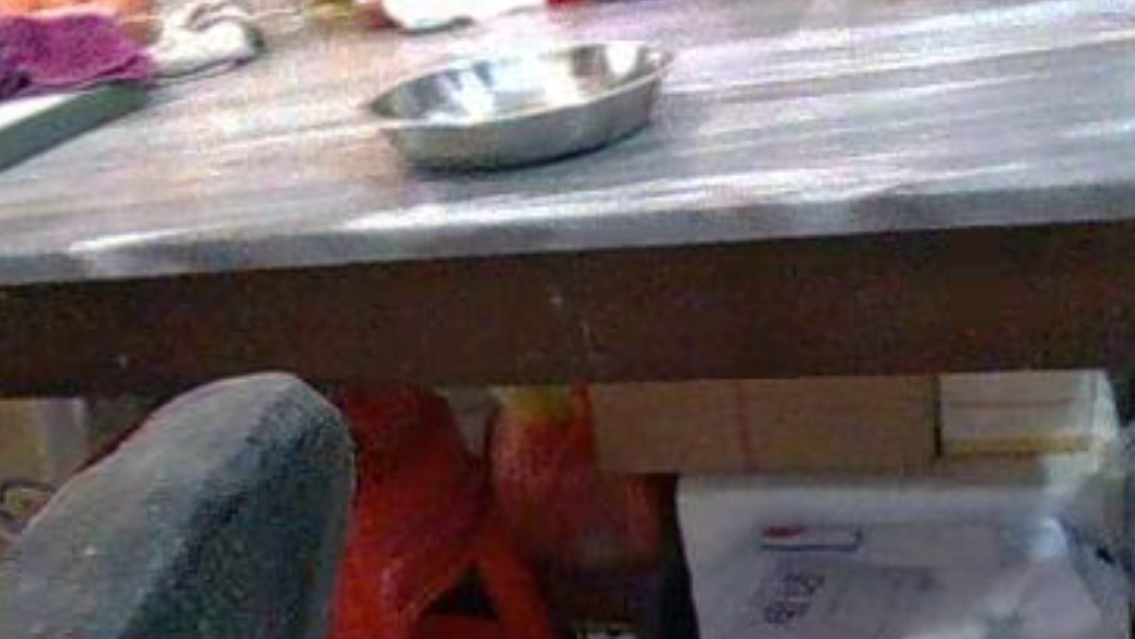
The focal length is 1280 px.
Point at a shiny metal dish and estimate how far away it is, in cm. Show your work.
Pixel: (534, 129)
Edges: (380, 129), (657, 90)
Size in the image = √((657 - 380)² + (129 - 90)²) = 280 px
Real size ≈ 12.8 cm
Distance from the camera = focal length · real size / size in the image = 1280 · 12.8 / 280 = 58.5 cm
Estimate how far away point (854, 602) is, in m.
1.004
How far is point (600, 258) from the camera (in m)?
0.558
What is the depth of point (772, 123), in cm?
60.4
